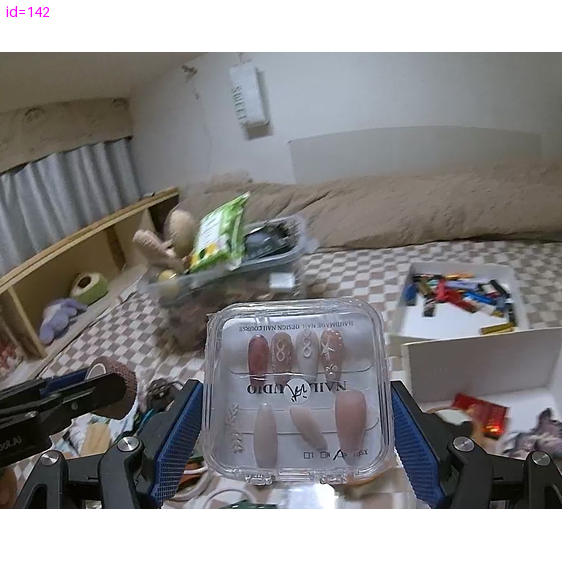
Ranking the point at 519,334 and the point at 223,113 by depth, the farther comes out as the point at 223,113.
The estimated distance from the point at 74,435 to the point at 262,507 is 37.9cm.
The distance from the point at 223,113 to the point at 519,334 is 137.9cm.
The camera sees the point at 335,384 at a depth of 10.1cm.
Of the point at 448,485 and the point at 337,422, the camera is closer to the point at 448,485.
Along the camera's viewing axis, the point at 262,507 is 27.4cm out.
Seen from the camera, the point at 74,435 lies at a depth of 38.9cm.
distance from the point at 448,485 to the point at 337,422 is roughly 4.8cm
